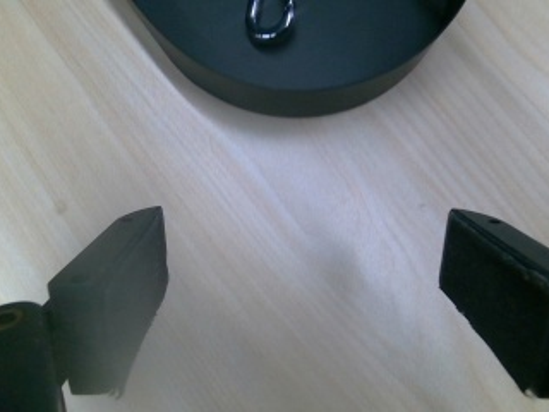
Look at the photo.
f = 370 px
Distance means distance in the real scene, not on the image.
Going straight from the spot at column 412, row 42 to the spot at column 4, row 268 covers 21.4 centimetres.
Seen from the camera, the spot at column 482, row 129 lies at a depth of 17.5 centimetres.
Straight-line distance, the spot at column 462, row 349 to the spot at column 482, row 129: 10.0 centimetres.
